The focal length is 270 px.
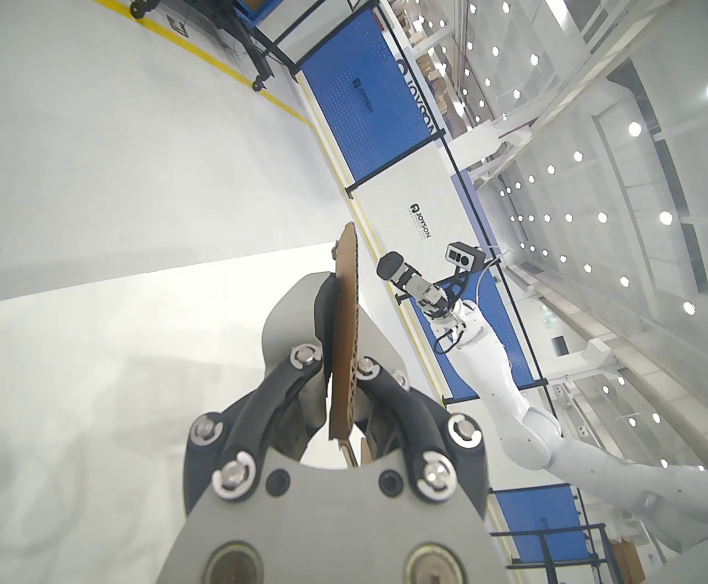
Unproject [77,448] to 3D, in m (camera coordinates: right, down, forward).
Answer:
(-0.184, 0.107, 0.171)

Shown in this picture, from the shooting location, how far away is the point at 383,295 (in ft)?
9.722

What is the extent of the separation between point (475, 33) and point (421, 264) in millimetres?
4984

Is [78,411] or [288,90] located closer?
[78,411]

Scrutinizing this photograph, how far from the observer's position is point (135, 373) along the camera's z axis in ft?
0.724

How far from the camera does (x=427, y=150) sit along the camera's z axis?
263.7 cm

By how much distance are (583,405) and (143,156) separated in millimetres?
6898

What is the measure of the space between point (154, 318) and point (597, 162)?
632.3cm

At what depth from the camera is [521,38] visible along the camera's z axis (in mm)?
3917

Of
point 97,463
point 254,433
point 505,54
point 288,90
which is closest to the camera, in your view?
point 254,433

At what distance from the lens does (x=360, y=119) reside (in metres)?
2.809

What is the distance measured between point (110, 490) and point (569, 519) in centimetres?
438.2

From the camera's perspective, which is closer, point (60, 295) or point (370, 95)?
point (60, 295)

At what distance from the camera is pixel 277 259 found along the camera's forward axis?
1.498 feet

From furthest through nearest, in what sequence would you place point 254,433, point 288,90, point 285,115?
point 288,90
point 285,115
point 254,433

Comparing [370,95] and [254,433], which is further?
[370,95]

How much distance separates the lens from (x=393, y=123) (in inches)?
105.44

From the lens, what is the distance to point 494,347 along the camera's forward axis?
575 mm

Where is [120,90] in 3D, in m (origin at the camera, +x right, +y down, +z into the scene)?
(-0.893, -0.846, 0.994)

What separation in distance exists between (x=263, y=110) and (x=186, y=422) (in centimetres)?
242.7

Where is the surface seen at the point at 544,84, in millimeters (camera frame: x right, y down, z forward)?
(3438, -3543, 4059)

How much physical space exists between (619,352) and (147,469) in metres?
6.868

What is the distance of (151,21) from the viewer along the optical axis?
4.161ft
